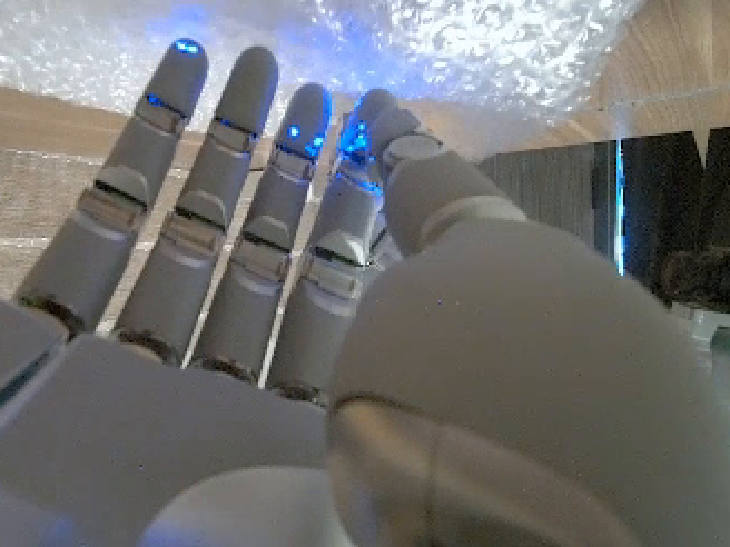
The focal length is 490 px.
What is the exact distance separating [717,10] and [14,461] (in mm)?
358

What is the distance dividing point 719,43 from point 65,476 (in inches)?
16.18

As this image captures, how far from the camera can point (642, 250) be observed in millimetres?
1697

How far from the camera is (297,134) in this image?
13.2 centimetres

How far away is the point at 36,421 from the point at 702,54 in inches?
16.81

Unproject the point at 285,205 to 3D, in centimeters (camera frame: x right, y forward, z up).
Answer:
(-2.1, 12.6, 1.6)

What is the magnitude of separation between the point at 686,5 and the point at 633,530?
306 mm

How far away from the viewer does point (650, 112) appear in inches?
21.32

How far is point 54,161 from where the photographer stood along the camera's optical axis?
57.1cm

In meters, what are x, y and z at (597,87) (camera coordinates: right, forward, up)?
(0.174, 0.428, 0.135)

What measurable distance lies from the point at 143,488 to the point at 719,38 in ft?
1.30

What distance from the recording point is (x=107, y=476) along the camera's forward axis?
5.4cm

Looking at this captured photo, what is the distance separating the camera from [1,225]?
1.704 ft

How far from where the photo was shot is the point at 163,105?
11.6cm

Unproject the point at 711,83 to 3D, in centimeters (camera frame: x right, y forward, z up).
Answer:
(25.9, 44.5, 13.8)

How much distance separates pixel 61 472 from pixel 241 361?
0.05m

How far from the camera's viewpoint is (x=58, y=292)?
8.2 cm

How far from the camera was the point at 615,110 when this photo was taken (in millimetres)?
518
